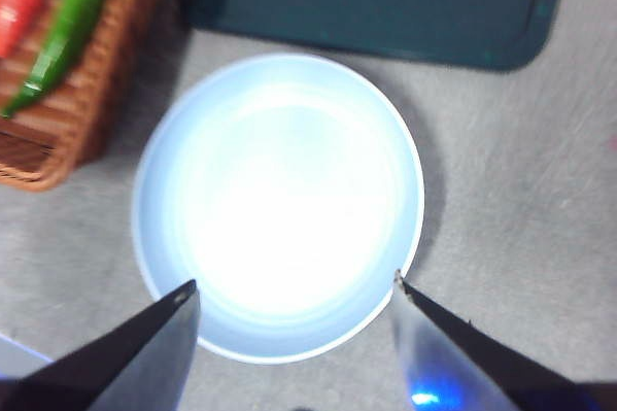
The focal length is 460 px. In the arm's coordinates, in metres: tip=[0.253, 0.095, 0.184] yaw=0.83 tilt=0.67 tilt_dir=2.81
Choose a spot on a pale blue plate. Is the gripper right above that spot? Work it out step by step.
Pale blue plate: at (278, 202)
Spot straight below the gripper: (370, 304)
Gap right in the image ~ -0.063 m
Gap up in the image ~ 0.069 m
Image right, in the arm's axes = (cos(yaw), sin(yaw)) = (cos(0.83), sin(0.83)) = (0.675, 0.738)
Image up, in the arm's axes = (-sin(yaw), cos(yaw)) = (-0.738, 0.675)
Move = gap right * image right + gap up * image up = -0.063 * (0.675, 0.738) + 0.069 * (-0.738, 0.675) = (-0.093, 0.000) m
New position = tip + move = (0.253, 0.095) + (-0.093, 0.000) = (0.160, 0.095) m
Length of the move = sqrt((-0.093)**2 + 0.000**2) = 0.093 m
Lined up (within 0.02 m)? 0.093 >= 0.02, so no
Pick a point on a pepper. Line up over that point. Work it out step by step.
Pepper: at (64, 32)
Spot straight below the gripper: (370, 304)
Gap right in the image ~ -0.220 m
Gap up in the image ~ 0.197 m
Image right, in the arm's axes = (cos(yaw), sin(yaw)) = (cos(0.83), sin(0.83)) = (0.675, 0.738)
Image up, in the arm's axes = (-sin(yaw), cos(yaw)) = (-0.738, 0.675)
Move = gap right * image right + gap up * image up = -0.220 * (0.675, 0.738) + 0.197 * (-0.738, 0.675) = (-0.294, -0.029) m
New position = tip + move = (0.253, 0.095) + (-0.294, -0.029) = (-0.041, 0.066) m
Length of the move = sqrt((-0.294)**2 + (-0.029)**2) = 0.295 m
Lined up to begin with (within 0.02 m)? 0.295 >= 0.02, so no
